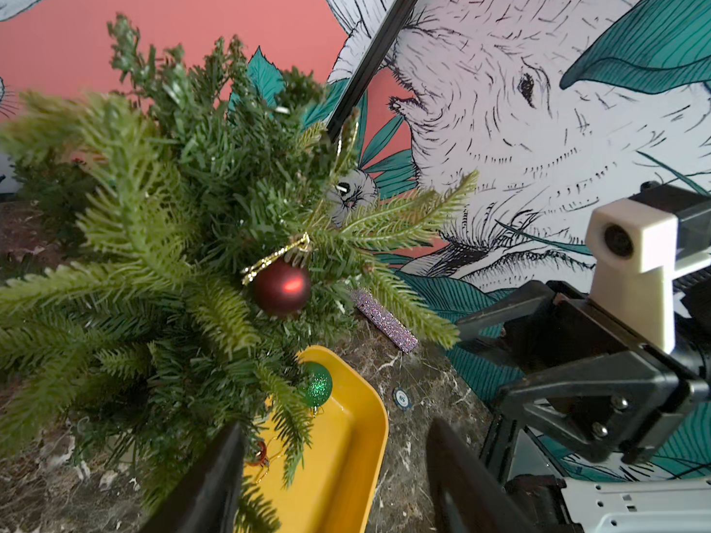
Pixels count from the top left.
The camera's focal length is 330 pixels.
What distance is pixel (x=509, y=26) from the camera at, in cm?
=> approx. 61.4 centimetres
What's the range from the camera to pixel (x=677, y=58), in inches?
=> approx. 20.1 inches
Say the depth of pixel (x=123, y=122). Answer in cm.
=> approx. 7.9 centimetres
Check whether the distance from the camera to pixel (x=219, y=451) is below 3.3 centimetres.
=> no
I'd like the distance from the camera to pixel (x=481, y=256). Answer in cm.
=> approx. 73.7 centimetres
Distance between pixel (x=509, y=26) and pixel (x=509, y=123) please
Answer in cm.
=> approx. 16.3 centimetres
